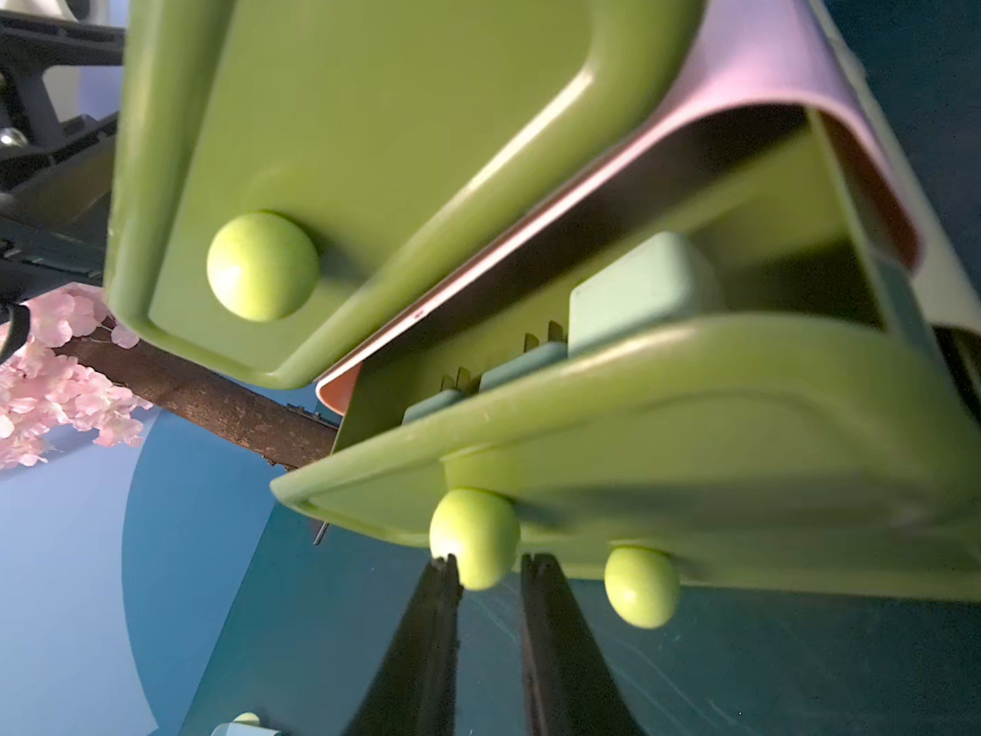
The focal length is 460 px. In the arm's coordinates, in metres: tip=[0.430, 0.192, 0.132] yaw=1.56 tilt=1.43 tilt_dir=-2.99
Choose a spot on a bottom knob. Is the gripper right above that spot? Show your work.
Bottom knob: pixel (641, 586)
Spot straight below the gripper: (775, 723)
Gap right in the image ≈ -0.002 m
Gap up in the image ≈ 0.023 m
Image right, in the arm's axes = (cos(yaw), sin(yaw)) = (cos(1.56), sin(1.56)) = (0.011, 1.000)
Image up, in the arm's axes = (-sin(yaw), cos(yaw)) = (-1.000, 0.011)
Move = gap right × image right + gap up × image up = -0.002 × (0.011, 1.000) + 0.023 × (-1.000, 0.011) = (-0.023, -0.002) m
Target = tip + move = (0.430, 0.192) + (-0.023, -0.002) = (0.407, 0.190) m
Length of the move = √((-0.023)² + (-0.002)²) = 0.023 m
Lined up (within 0.02 m)? 0.023 ≥ 0.02, so no
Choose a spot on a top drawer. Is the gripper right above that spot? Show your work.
Top drawer: pixel (384, 150)
Spot straight below the gripper: (775, 723)
Gap right in the image ≈ 0.042 m, ignoring height (the point only appears left of the landing spot because of the viewpoint)
Gap up in the image ≈ 0.041 m
Image right, in the arm's axes = (cos(yaw), sin(yaw)) = (cos(1.56), sin(1.56)) = (0.011, 1.000)
Image up, in the arm's axes = (-sin(yaw), cos(yaw)) = (-1.000, 0.011)
Move = gap right × image right + gap up × image up = 0.042 × (0.011, 1.000) + 0.041 × (-1.000, 0.011) = (-0.041, 0.042) m
Target = tip + move = (0.430, 0.192) + (-0.041, 0.042) = (0.389, 0.234) m
Length of the move = √((-0.041)² + 0.042²) = 0.059 m
Lined up (within 0.02 m)? 0.059 ≥ 0.02, so no
